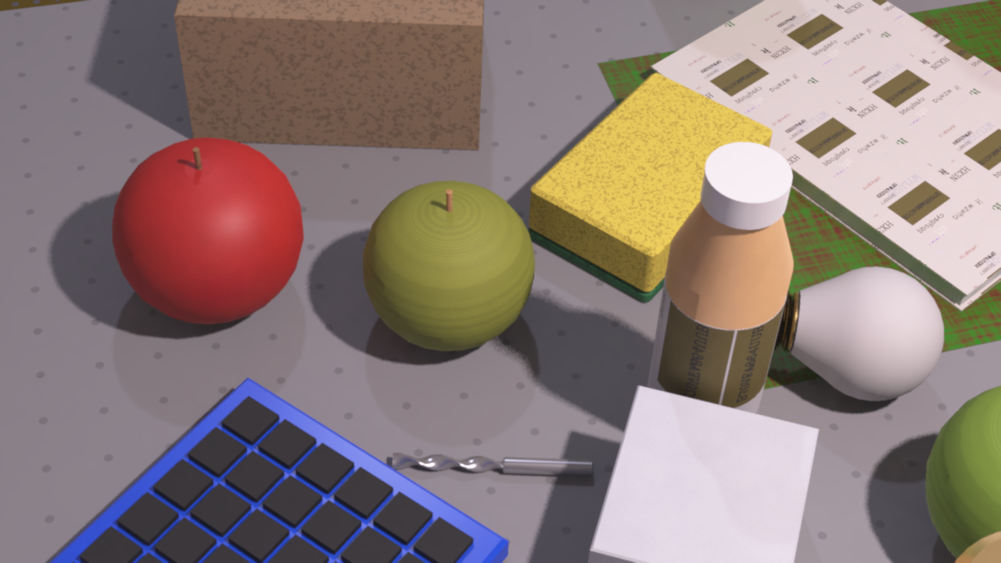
**Question:** Which of the two, the bulb at (865, 332) or the box at (334, 71), is further from the camera?
**Answer:** The box, I'd say.

**Question:** Could you estimate how far the sponge at (634, 183) is from the camera? No need to be exact.
**Answer:** 69 centimeters from the camera.

**Question:** distance the sponge at (634, 183) and the box at (334, 71)
No need to be exact.
**Answer:** That's roughly 15 centimeters.

**Question:** Is the distance from the camera to the spot at (411, 33) smaller than the distance from the camera to the spot at (132, 491)?
**Answer:** no

**Question:** Out of the spot at (170, 41) and the spot at (887, 431), which is closer in?
**Answer:** The spot at (887, 431) is the nearer one.

**Question:** Could you check which is nearer to the camera, the spot at (455, 134) or the spot at (732, 442)?
**Answer:** Closer: the spot at (732, 442)

**Question:** camera to the spot at (710, 405) distance pls
No need to be exact.
**Answer:** 59 centimeters, roughly.

**Question:** Say how far the spot at (411, 33) is from the bulb at (865, 332). No need to be exact.
**Answer:** Approximately 24 centimeters.

